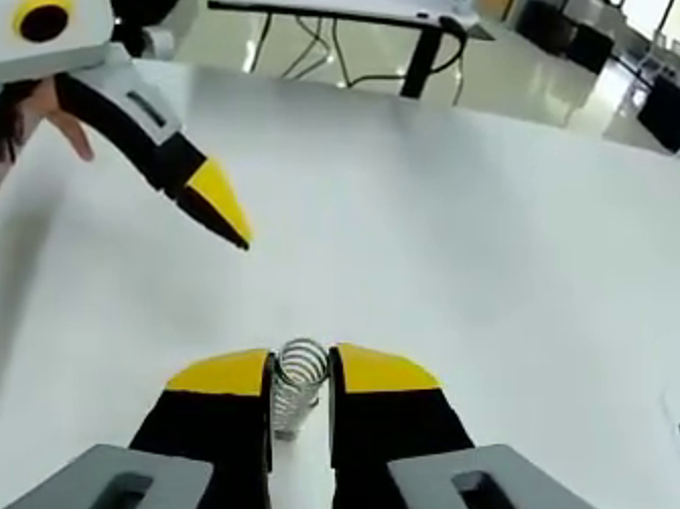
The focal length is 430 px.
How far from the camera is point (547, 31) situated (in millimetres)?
3774

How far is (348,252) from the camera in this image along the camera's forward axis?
332 millimetres

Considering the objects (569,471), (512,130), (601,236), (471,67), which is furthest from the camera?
(471,67)

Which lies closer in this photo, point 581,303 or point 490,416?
point 490,416

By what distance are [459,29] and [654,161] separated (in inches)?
25.58

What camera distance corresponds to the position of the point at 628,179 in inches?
23.15

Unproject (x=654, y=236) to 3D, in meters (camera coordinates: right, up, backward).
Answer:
(0.448, -0.002, -0.493)

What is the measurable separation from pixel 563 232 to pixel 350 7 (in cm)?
32.5

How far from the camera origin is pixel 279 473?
8.29 inches

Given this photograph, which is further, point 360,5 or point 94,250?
point 360,5

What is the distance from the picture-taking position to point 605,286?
390 millimetres

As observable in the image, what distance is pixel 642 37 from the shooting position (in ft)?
12.272

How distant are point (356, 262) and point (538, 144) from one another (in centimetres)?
39.8

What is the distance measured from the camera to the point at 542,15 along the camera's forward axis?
3711 mm

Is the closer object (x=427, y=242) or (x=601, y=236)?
(x=427, y=242)

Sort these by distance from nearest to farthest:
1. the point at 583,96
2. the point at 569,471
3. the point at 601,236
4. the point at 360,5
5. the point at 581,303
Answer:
the point at 569,471
the point at 360,5
the point at 581,303
the point at 601,236
the point at 583,96

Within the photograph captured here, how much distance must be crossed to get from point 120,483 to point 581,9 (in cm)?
532.3

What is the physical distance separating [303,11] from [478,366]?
314 mm

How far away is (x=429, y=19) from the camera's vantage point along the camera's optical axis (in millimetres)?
346

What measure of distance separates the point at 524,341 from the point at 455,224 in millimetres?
131

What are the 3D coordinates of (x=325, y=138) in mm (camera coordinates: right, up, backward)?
(-14, 118, -427)

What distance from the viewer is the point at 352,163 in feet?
1.351

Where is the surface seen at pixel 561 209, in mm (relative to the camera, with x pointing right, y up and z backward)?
(263, 40, -462)
